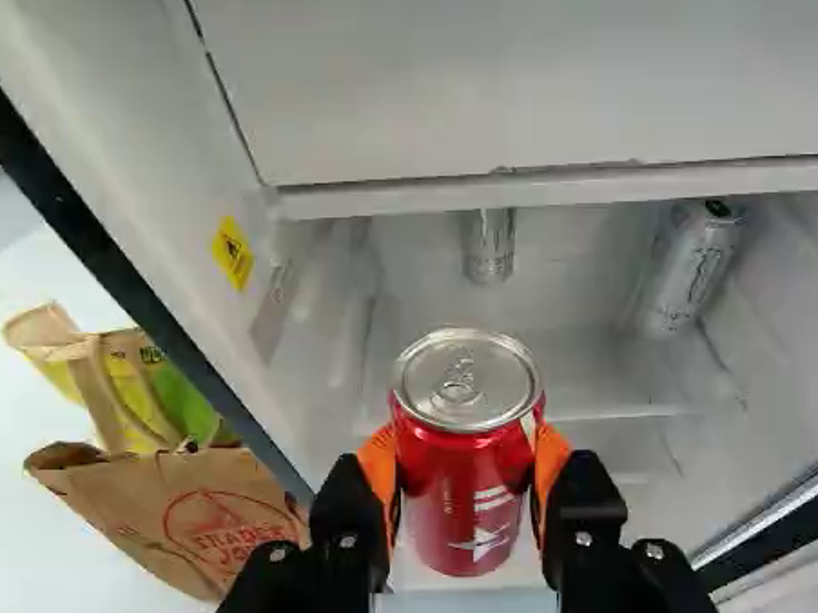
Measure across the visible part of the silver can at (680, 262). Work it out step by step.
Actual size ≈ 6.6 cm
Edge pixels: (655, 248), (717, 283)
Size in pixels = √((717 − 655)² + (283 − 248)²) = 71 px
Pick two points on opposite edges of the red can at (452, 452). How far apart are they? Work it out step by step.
Actual size ≈ 4.9 cm
Edge pixels: (398, 452), (532, 452)
Size in pixels = 532 − 398 = 134 px
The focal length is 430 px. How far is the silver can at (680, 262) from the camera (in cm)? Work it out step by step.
Depth = focal length × actual size ÷ size in pixels = 430 × 6.6 ÷ 71 = 40.0 cm
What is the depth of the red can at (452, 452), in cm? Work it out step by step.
Depth = focal length × actual size ÷ size in pixels = 430 × 4.9 ÷ 134 = 15.7 cm
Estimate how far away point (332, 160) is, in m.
0.227
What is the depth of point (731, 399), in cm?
44.1
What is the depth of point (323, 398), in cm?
35.7
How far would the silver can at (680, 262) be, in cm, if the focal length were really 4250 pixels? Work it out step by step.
Depth = focal length × actual size ÷ size in pixels = 4250 × 6.6 ÷ 71 = 395.1 cm
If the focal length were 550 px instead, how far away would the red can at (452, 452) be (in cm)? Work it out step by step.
Depth = focal length × actual size ÷ size in pixels = 550 × 4.9 ÷ 134 = 20.1 cm
